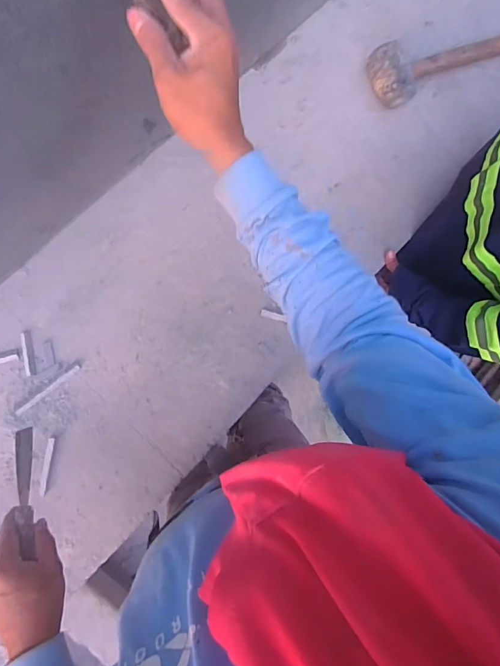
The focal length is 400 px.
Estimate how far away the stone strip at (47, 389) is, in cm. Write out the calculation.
Endpoints: (14, 415), (80, 363)
Physical size ≈ 13.1 cm
Apparent size = √((80 - 14)² + (415 - 363)²) = 84 px
Depth = focal length · physical size / apparent size = 400 · 13.1 / 84 = 62.4 cm
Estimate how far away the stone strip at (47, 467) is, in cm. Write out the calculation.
Endpoints: (52, 436), (41, 497)
Physical size ≈ 9.7 cm
Apparent size = √((52 - 41)² + (497 - 436)²) = 62 px
Depth = focal length · physical size / apparent size = 400 · 9.7 / 62 = 62.6 cm
